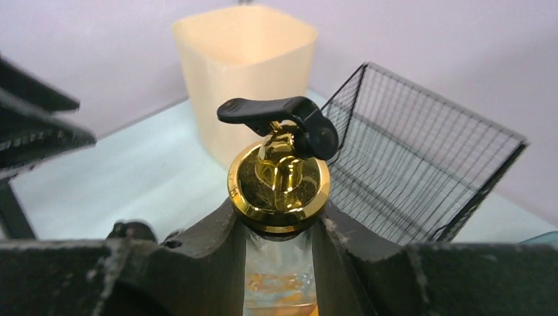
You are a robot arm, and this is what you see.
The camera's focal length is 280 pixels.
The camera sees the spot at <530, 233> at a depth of 544 mm.
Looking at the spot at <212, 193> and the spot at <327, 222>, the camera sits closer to the spot at <327, 222>.
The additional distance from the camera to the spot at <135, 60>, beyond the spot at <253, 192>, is 592 mm.
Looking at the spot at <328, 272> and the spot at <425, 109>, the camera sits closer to the spot at <328, 272>.
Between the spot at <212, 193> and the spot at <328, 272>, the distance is 491 mm.
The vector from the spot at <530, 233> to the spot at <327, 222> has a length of 658 mm.
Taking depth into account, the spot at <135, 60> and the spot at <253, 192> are 731 mm apart.
